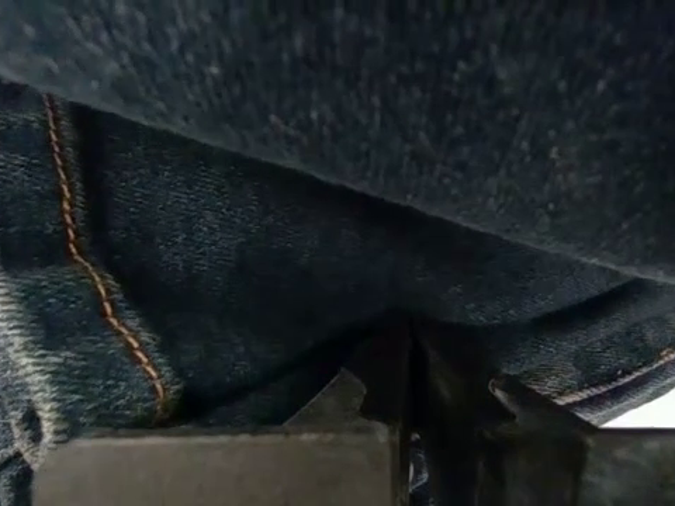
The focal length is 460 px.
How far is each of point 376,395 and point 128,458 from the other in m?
0.04

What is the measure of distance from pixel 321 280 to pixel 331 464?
7.0 cm

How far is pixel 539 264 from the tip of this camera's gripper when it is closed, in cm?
4.2

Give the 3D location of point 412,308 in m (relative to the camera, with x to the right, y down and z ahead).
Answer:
(0.019, 0.014, 0.111)

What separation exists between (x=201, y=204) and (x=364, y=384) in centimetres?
5.0

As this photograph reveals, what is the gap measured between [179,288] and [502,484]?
0.07 metres

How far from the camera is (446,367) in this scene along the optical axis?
0.247ft

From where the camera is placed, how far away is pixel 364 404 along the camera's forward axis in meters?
0.06

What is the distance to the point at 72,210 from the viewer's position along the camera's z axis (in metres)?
0.09

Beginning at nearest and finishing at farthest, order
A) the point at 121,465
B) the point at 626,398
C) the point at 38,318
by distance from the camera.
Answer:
the point at 121,465 < the point at 38,318 < the point at 626,398

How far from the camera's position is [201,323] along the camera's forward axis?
0.310 ft

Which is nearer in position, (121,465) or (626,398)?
(121,465)

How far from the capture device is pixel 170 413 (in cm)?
8.9

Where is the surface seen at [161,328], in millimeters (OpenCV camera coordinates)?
(-34, 15, 91)

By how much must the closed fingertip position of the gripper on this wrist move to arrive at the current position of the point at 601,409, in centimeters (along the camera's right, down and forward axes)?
(5.4, 2.2, 0.9)

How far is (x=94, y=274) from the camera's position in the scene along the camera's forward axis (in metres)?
0.09

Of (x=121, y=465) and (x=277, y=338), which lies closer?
(x=121, y=465)

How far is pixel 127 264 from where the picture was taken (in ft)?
0.30

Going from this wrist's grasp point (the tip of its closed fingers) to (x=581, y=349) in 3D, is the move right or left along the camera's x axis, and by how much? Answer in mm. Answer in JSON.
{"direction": "right", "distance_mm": 50}

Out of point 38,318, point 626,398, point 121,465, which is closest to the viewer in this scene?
point 121,465

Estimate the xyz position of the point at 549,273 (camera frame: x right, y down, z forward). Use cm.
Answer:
(5.7, 0.5, 11.8)

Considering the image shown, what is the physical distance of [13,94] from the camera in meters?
0.09

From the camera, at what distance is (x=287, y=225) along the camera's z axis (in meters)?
0.10

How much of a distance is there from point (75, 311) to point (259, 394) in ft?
0.13

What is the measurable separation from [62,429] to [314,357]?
48 mm
